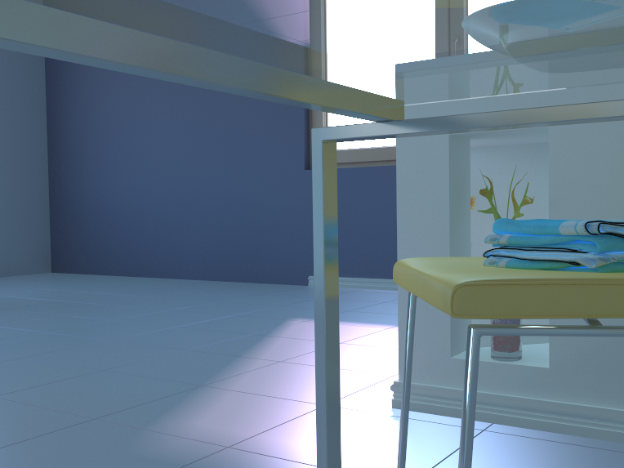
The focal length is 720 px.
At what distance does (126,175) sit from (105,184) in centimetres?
23

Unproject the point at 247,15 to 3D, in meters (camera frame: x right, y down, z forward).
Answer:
(-0.04, -0.13, 0.44)

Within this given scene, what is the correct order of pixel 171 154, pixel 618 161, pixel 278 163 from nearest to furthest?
pixel 618 161 → pixel 278 163 → pixel 171 154

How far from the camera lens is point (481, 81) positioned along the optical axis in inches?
27.0

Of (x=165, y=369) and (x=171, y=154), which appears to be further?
(x=171, y=154)

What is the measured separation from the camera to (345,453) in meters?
1.36

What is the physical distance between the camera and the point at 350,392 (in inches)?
71.8

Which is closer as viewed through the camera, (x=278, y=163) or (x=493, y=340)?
(x=493, y=340)

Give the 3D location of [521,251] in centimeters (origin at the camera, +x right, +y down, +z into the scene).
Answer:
(28, 2, 97)

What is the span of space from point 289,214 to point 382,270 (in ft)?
2.40

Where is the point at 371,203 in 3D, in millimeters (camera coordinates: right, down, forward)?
(344, -175, 4201)

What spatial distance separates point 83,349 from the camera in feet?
8.13

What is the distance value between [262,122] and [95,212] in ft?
5.60

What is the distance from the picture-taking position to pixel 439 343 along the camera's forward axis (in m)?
1.61

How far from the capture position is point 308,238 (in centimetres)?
445

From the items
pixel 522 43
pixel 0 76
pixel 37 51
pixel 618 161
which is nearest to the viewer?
pixel 37 51

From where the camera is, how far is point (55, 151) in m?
5.76

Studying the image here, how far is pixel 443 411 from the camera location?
160cm

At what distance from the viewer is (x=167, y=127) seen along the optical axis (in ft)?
16.7

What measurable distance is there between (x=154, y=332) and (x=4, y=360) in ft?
2.06

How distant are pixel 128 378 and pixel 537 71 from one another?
1.65 m

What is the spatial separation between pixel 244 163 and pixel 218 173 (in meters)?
0.23

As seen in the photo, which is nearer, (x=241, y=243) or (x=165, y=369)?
(x=165, y=369)
